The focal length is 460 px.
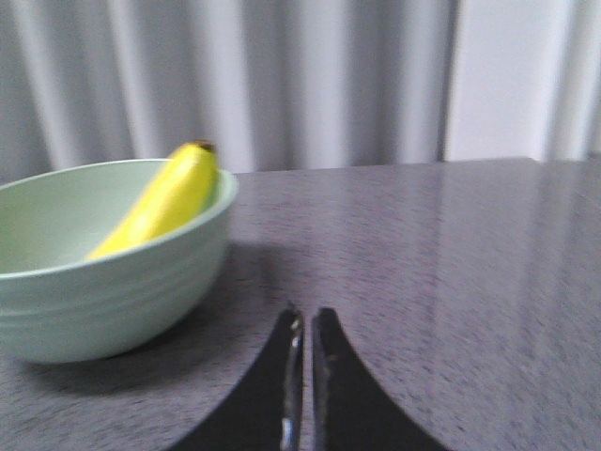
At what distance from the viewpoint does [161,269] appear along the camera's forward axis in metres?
0.250

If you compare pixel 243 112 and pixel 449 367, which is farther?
pixel 243 112

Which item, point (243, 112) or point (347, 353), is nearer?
point (347, 353)

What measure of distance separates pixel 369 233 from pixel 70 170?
0.270m

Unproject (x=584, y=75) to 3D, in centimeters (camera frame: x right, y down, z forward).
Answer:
(35.2, -17.6, 58.3)

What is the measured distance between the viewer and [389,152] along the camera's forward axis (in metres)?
0.673

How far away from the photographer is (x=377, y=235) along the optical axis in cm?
44.3

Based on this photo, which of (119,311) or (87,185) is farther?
(87,185)

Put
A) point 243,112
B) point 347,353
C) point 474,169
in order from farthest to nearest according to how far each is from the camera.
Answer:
point 243,112
point 474,169
point 347,353

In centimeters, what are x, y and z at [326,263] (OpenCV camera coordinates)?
(1.9, 4.2, 39.9)

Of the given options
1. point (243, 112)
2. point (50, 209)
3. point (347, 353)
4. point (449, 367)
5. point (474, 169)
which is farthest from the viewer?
point (243, 112)

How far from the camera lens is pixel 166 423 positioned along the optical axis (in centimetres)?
24.8

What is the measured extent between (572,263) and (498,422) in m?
0.190

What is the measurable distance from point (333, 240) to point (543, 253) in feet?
0.591

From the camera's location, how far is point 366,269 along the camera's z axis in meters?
0.386

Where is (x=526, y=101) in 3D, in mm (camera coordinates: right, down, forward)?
(291, -149, 607)

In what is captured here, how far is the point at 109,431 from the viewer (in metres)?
0.246

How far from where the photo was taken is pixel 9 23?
2.063ft

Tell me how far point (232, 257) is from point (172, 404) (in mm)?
175

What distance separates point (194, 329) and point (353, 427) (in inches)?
10.81

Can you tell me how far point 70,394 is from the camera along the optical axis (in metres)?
0.274

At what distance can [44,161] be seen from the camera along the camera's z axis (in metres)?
0.706

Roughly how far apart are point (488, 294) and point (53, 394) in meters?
0.295
